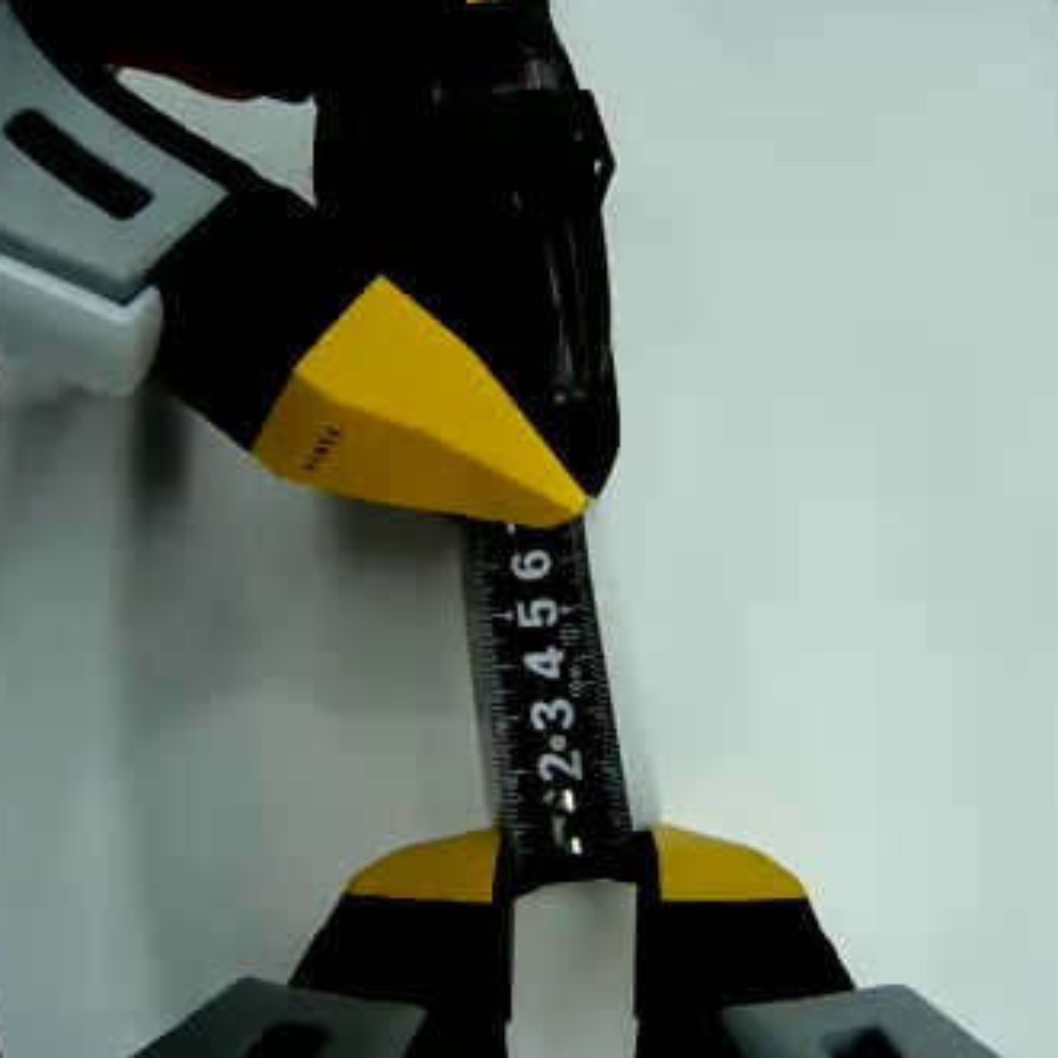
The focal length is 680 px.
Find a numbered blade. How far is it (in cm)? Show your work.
Position in the image: (538, 653)
Endpoints: (481, 710), (610, 689)
Apparent size = √((610 − 481)² + (710 − 689)²) = 131 px
Physical size ≈ 2.3 cm
Distance = focal length × physical size ÷ apparent size = 680 × 2.3 ÷ 131 = 11.9 cm
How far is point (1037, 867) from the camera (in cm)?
11.6
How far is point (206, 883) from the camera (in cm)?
12.1
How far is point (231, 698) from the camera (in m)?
0.137
